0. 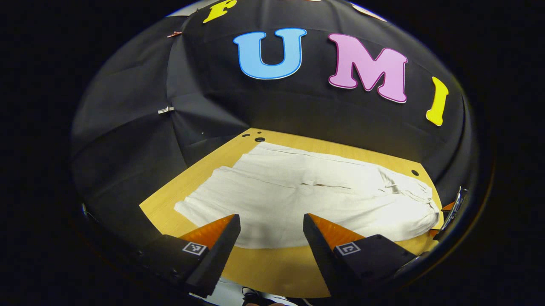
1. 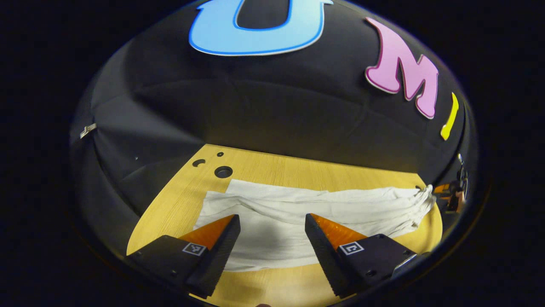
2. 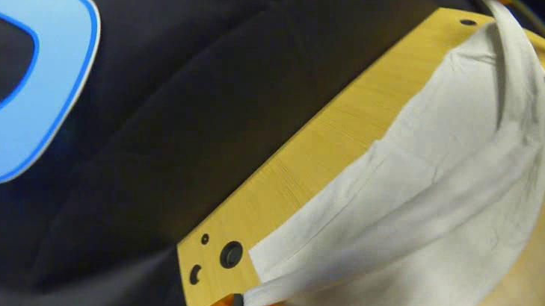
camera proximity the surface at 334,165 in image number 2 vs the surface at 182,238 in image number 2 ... the surface at 334,165 in image number 2
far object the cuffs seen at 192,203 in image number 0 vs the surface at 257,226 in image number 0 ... the cuffs seen at 192,203 in image number 0
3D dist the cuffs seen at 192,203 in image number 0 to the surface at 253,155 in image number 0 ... 318 millimeters
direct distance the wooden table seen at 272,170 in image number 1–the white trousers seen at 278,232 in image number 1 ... 207 millimeters
